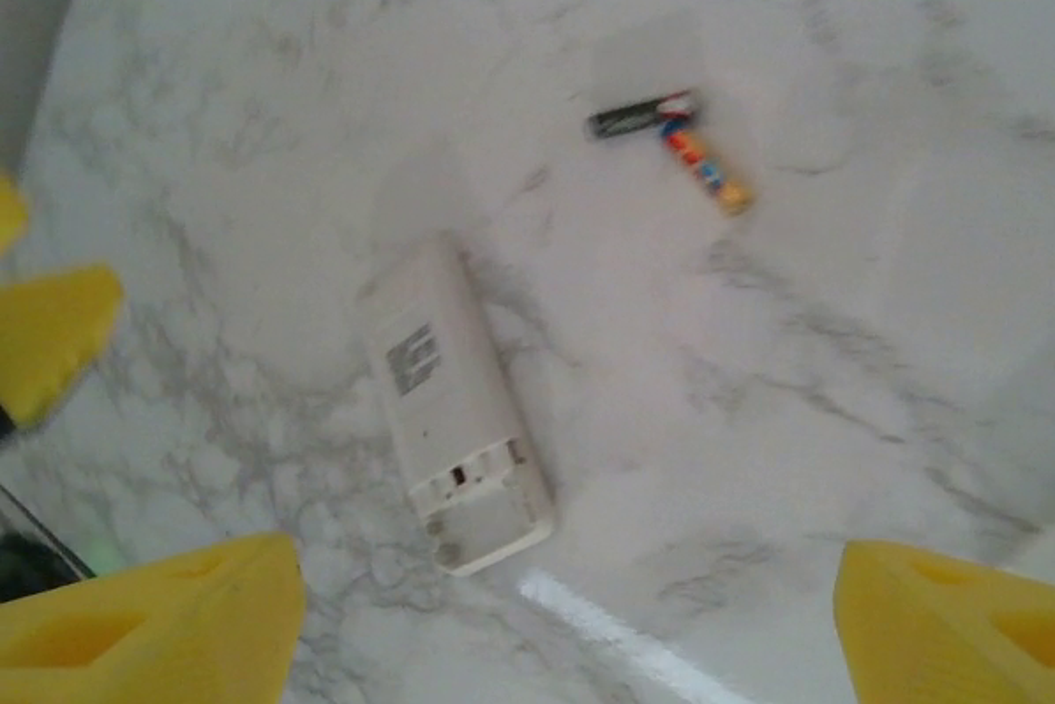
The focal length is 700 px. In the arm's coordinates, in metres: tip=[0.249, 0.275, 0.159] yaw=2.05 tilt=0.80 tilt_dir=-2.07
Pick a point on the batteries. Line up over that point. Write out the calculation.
Batteries: pixel (708, 172)
Where the gripper would land: (800, 503)
Error right in the image: about -0.021 m
Error up in the image: about 0.109 m
Image right, in the arm's axes = (cos(yaw), sin(yaw)) = (cos(2.05), sin(2.05)) = (-0.461, 0.887)
Image up, in the arm's axes = (-sin(yaw), cos(yaw)) = (-0.887, -0.461)
Move = error right * image right + error up * image up = -0.021 * (-0.461, 0.887) + 0.109 * (-0.887, -0.461) = (-0.087, -0.069) m
New position = tip + move = (0.249, 0.275) + (-0.087, -0.069) = (0.162, 0.206) m
Distance to move = sqrt((-0.087)^2 + (-0.069)^2) = 0.111 m
Lined up before moving (within 0.02 m)? 0.111 >= 0.02, so no
